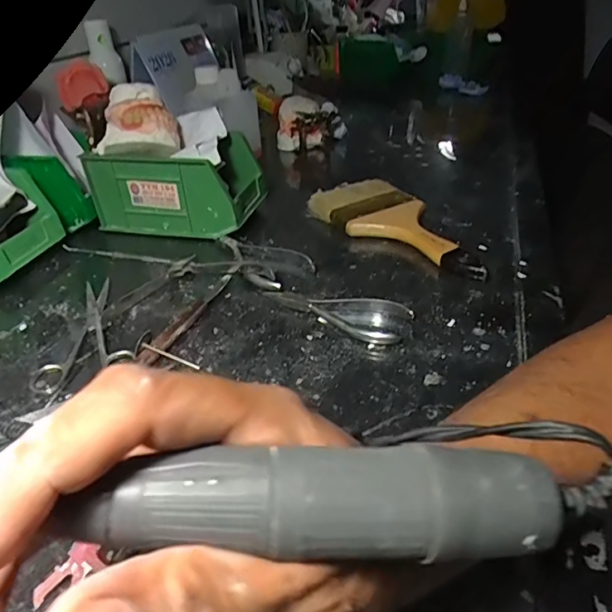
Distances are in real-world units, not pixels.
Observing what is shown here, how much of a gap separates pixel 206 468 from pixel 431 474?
0.182ft

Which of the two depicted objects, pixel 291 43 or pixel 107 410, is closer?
pixel 107 410

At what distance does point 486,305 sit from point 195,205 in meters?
0.304

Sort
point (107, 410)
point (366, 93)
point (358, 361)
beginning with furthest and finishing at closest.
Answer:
1. point (366, 93)
2. point (358, 361)
3. point (107, 410)

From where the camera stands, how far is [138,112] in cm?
49.5

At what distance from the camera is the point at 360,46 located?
50.03 inches

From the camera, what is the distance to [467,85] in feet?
3.562

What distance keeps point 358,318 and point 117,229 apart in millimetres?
310

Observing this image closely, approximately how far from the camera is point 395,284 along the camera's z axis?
0.432m

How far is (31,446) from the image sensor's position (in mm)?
100

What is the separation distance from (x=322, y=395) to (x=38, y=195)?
1.194ft

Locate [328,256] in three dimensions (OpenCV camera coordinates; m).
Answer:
(0.023, -0.049, 0.485)

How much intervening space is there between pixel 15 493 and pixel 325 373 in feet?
0.846

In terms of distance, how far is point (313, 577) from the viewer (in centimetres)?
12.0

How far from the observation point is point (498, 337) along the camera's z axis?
1.196ft

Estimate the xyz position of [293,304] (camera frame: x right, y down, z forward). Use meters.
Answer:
(-0.011, -0.001, 0.408)

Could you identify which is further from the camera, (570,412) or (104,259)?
(104,259)

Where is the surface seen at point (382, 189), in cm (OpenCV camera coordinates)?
(8.9, -13.6, 57.1)

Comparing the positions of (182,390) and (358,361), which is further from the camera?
(358,361)

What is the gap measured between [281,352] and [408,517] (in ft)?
0.829

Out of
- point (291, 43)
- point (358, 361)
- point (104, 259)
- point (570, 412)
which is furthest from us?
point (291, 43)

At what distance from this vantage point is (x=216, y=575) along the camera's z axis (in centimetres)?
10.7

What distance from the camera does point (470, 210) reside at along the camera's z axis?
0.557 metres
